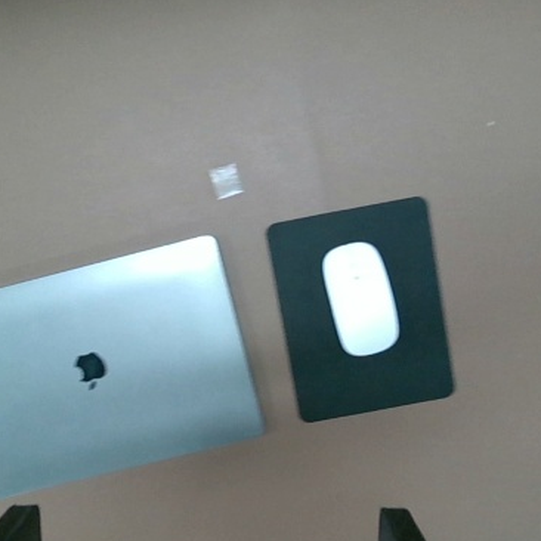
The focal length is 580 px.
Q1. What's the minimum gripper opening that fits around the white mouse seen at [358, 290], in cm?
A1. Probably around 6.3 cm.

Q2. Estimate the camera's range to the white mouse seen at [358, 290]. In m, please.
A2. 0.573 m from the camera.

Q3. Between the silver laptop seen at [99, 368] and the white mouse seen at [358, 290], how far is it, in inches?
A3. The distance is about 10.7 in.

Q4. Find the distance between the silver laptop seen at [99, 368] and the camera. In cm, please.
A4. Around 57.6 cm.

